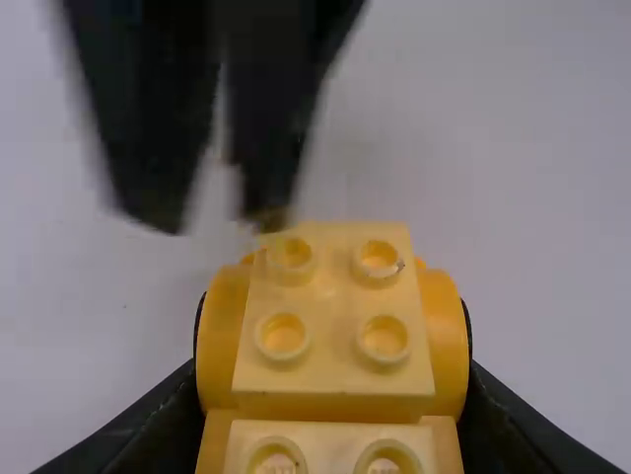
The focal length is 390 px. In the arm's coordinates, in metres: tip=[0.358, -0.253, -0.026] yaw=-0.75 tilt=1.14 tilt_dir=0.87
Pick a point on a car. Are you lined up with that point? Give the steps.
Car: at (335, 370)
Where the gripper would land if it went straight down: (325, 380)
Offset right in the picture ≈ 0.005 m
Offset up in the picture ≈ -0.009 m, after correcting for the viewing angle (in raw pixels, the point is above the landing spot)
Picture right, in the arm's axes = (cos(yaw), sin(yaw)) = (cos(-0.75), sin(-0.75)) = (0.732, -0.682)
Picture up, in the arm's axes = (-sin(yaw), cos(yaw)) = (0.682, 0.732)
Move = offset right × picture right + offset up × picture up = 0.005 × (0.732, -0.682) + (-0.009) × (0.682, 0.732) = (-0.002, -0.010) m
New position = tip + move = (0.358, -0.253) + (-0.002, -0.010) = (0.356, -0.263) m
Length of the move = √((-0.002)² + (-0.010)²) = 0.010 m
Lined up (within 0.02 m)? 0.010 < 0.02, so yes
